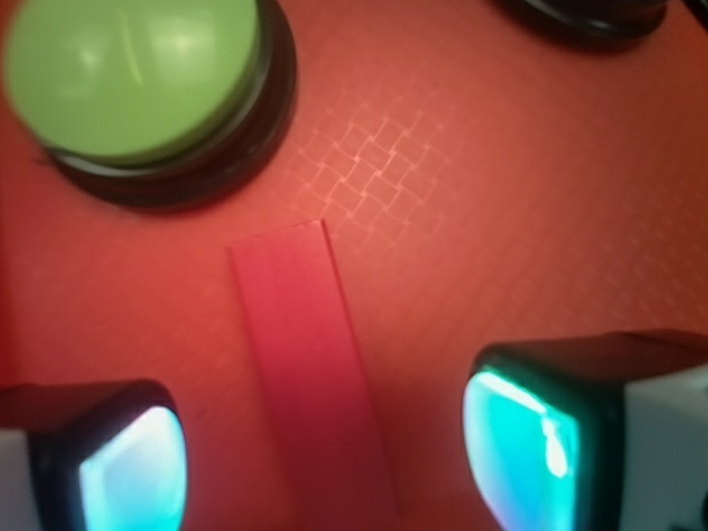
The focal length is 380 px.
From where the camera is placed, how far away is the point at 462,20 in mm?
143

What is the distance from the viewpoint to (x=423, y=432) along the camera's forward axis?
13.3 centimetres

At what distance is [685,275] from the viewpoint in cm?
14.4

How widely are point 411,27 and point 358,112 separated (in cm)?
4.0

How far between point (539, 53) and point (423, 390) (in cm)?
13.4

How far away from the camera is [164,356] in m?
0.129

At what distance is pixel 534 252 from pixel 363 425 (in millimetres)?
86

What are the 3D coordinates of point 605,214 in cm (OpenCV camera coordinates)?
(9.5, -1.9, 14.3)

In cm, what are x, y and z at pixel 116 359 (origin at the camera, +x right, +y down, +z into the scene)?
(-8.4, 3.3, 12.7)

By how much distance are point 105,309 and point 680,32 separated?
0.850 ft

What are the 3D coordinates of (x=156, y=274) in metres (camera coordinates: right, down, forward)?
(-0.070, 0.003, 0.130)

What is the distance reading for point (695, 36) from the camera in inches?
5.91

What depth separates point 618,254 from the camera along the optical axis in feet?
0.468

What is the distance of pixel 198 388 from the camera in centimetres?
12.9

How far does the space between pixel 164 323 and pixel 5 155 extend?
9.0 cm

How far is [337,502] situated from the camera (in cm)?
12.2

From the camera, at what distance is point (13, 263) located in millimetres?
125

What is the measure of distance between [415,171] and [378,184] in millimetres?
14
